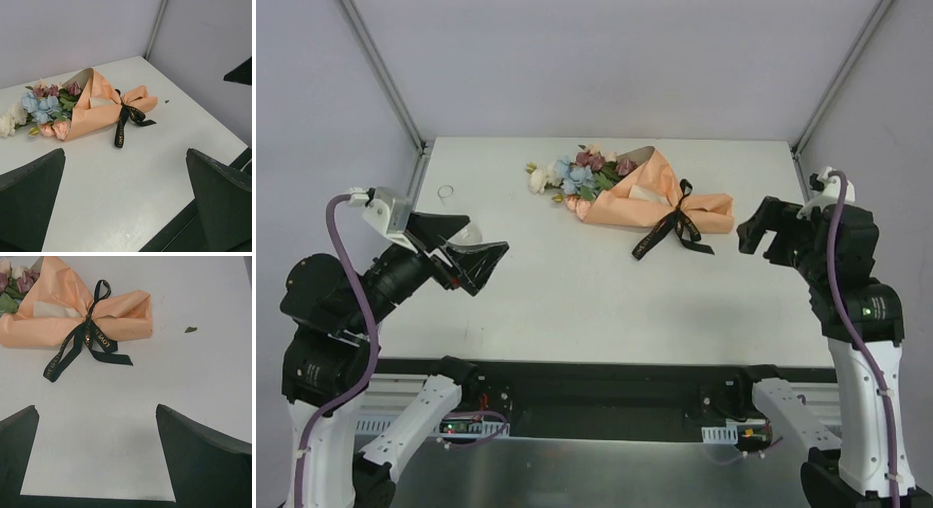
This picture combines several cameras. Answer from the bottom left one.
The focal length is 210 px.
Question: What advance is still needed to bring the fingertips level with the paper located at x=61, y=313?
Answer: 35.5 centimeters in the pointing direction.

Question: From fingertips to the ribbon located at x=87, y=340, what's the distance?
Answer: It's 34.3 centimeters.

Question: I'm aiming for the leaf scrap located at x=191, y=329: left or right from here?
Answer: I'm going with right.

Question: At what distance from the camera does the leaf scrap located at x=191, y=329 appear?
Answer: About 46.0 centimeters.

